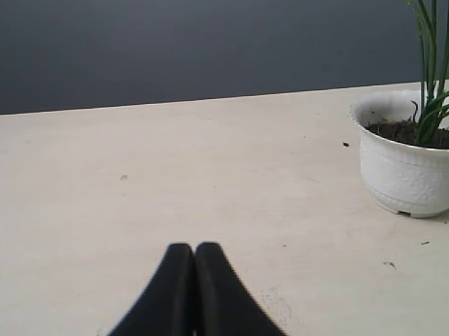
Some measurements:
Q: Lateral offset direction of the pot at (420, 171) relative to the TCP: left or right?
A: Easy: right.
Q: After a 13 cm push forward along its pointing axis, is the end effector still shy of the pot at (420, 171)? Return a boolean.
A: True
